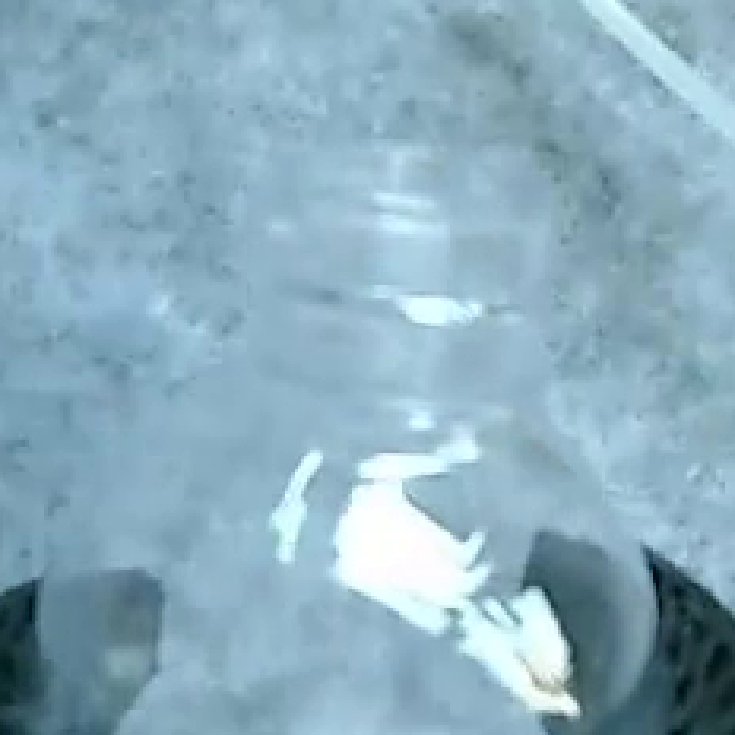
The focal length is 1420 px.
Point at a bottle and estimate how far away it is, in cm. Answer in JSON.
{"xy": [343, 644], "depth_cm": 10.4}
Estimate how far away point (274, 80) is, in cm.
15.9
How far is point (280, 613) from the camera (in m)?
0.10
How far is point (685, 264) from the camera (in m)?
0.16
